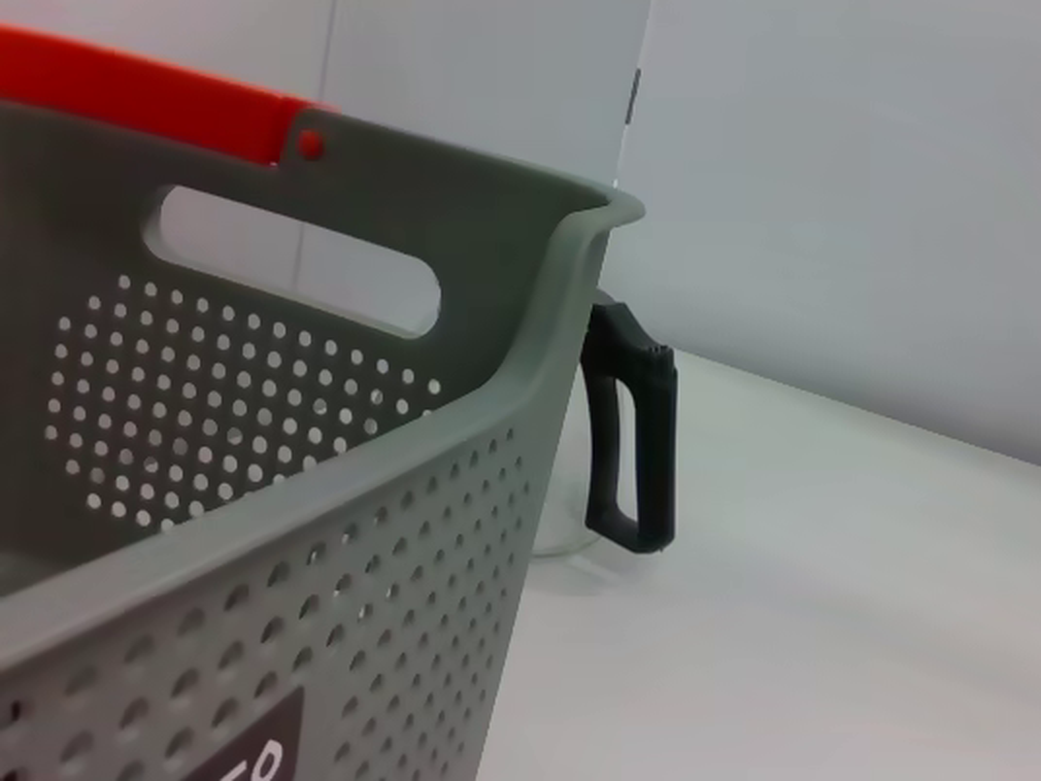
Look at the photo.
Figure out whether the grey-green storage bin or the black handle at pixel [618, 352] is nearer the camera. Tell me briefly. That would be the grey-green storage bin.
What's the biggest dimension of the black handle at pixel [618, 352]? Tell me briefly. Roughly 107mm.
